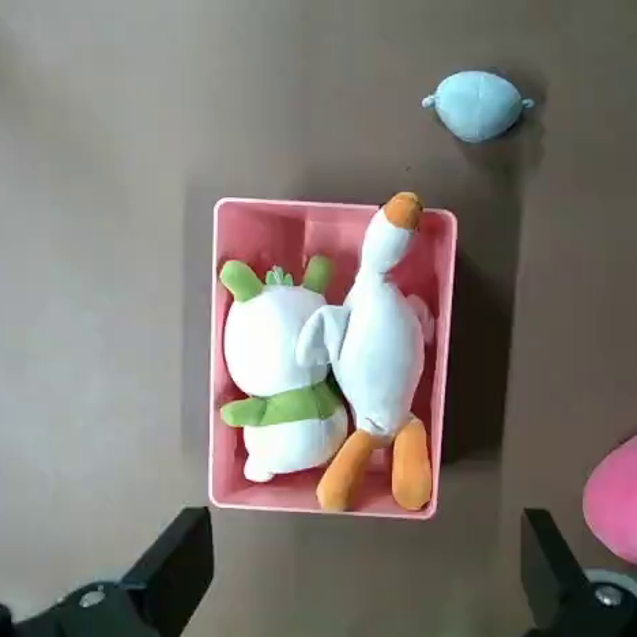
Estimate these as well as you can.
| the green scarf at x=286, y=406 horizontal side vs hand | left |
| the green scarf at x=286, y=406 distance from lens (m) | 0.540 |
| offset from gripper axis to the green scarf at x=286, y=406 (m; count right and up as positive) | -0.108, -0.069 |
